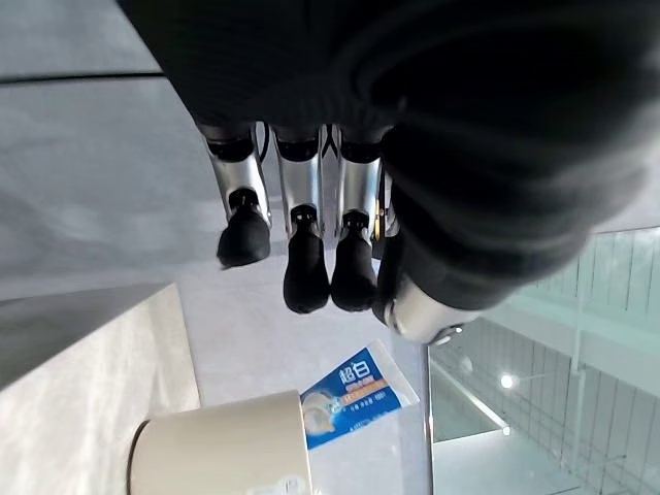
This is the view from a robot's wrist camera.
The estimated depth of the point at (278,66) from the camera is 63 mm.
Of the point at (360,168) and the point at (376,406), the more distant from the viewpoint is the point at (376,406).
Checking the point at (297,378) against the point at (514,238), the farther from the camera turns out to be the point at (297,378).
